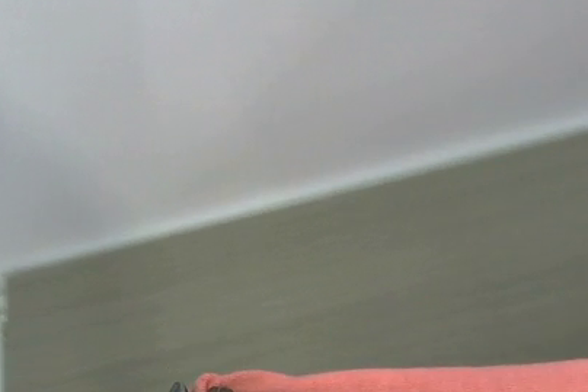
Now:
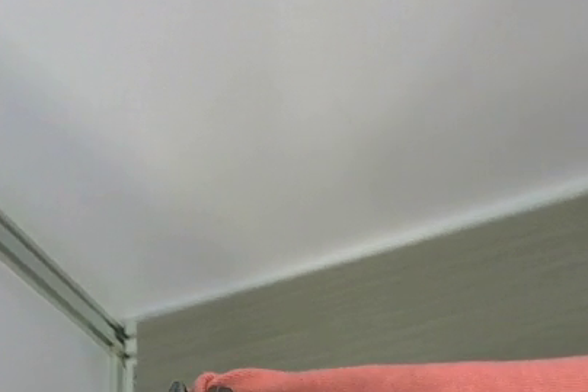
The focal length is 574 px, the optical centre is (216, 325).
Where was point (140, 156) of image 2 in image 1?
[17, 94]
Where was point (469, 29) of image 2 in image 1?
[347, 1]
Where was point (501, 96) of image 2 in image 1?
[370, 71]
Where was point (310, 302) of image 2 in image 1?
[188, 260]
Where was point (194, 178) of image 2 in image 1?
[75, 123]
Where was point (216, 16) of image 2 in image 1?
out of view
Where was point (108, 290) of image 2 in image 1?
out of view
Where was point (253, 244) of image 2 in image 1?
[133, 199]
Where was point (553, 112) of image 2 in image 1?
[413, 92]
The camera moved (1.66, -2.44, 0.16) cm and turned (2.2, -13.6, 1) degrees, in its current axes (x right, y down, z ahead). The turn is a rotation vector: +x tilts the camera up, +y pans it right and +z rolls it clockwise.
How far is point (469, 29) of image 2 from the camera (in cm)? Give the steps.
Same point in image 1: (347, 1)
Lens distortion: small
Corrected for the turn = (347, 1) rotated by (-2.2, 13.6, -1) degrees = (491, 0)
Shift in y = 0 - 29 = -29 px
Pixels from centre = 0 - 325 = -325 px
Depth = (focal length * move down - pixels from centre * move ahead) / shift = (574 * (-2.44) - (-325) * 0.16) / (-29) = (-1400.56 - (-52)) / (-29) = -1348.56 / (-29) = 46.5 cm
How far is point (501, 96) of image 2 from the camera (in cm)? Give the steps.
Same point in image 1: (370, 71)
Lens distortion: small
Corrected for the turn = (370, 71) rotated by (-2.2, 13.6, -1) degrees = (520, 70)
Shift in y = 70 - 96 = -26 px
Pixels from centre = 70 - 325 = -255 px
Depth = (focal length * move down - pixels from centre * move ahead) / shift = (574 * (-2.44) - (-255) * 0.16) / (-26) = (-1400.56 - (-40.8)) / (-26) = -1359.76 / (-26) = 52.3 cm
